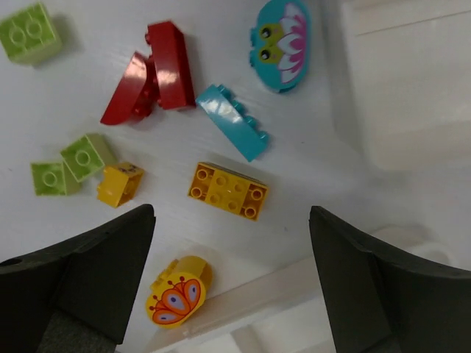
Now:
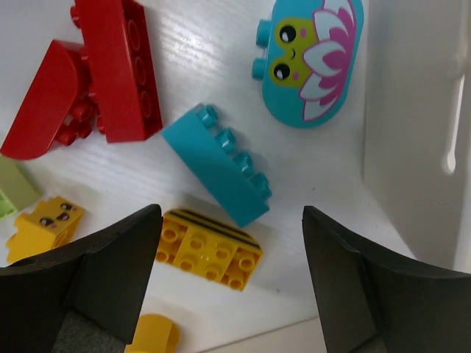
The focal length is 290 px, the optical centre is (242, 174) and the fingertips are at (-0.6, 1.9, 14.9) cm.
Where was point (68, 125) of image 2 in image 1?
[140, 102]
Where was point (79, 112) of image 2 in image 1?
[147, 93]
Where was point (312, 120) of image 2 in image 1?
[287, 82]
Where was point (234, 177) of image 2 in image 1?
[243, 127]
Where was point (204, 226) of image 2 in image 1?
[225, 170]
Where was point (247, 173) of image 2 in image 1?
[252, 125]
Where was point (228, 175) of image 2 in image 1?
[239, 125]
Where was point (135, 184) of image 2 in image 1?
[178, 147]
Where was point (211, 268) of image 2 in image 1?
[232, 200]
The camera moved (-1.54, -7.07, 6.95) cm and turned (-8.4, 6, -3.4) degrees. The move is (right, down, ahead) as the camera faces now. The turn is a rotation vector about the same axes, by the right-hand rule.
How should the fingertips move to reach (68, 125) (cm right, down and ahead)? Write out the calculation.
Same point in image 1: (140, 102)
Lens distortion: small
Without the rotation = (140, 102) rotated by (8.4, -6, 3.4) degrees = (104, 43)
Parallax in y = 43 - 125 = -82 px
Pixels from centre = 43 - 174 = -131 px
Depth = (focal length * move down - pixels from centre * move ahead) / parallax = (290 * (-7.07) - (-131) * 6.95) / (-82) = (-2050.3 - (-910.45)) / (-82) = -1139.85 / (-82) = 13.9 cm
Right of the camera = (x - centre x) * depth / focal length = (68 - 242) * 13.9 / 290 = -8.3 cm
Down from the camera = (y - centre y) * depth / focal length = (125 - 174) * 13.9 / 290 = -2.3 cm
Offset = (right, down, depth) - fingertips = (-8.3, -2.3, 13.9) - (-0.6, 1.9, 14.9) = (-7.7, -4.2, -1.0) cm
Would the fingertips close on that exact spot? no
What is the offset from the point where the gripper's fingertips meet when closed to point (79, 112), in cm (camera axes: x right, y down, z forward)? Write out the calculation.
Same point in image 1: (147, 93)
Lens distortion: small
Without the rotation = (147, 93) rotated by (8.4, -6, 3.4) degrees = (112, 33)
Parallax in y = 33 - 112 = -79 px
Pixels from centre = 33 - 174 = -141 px
Depth = (focal length * move down - pixels from centre * move ahead) / parallax = (290 * (-7.07) - (-141) * 6.95) / (-79) = (-2050.3 - (-979.95)) / (-79) = -1070.35 / (-79) = 13.5 cm
Right of the camera = (x - centre x) * depth / focal length = (79 - 242) * 13.5 / 290 = -7.6 cm
Down from the camera = (y - centre y) * depth / focal length = (112 - 174) * 13.5 / 290 = -2.9 cm
Offset = (right, down, depth) - fingertips = (-7.6, -2.9, 13.5) - (-0.6, 1.9, 14.9) = (-7.0, -4.8, -1.4) cm
Would the fingertips close on that exact spot? no
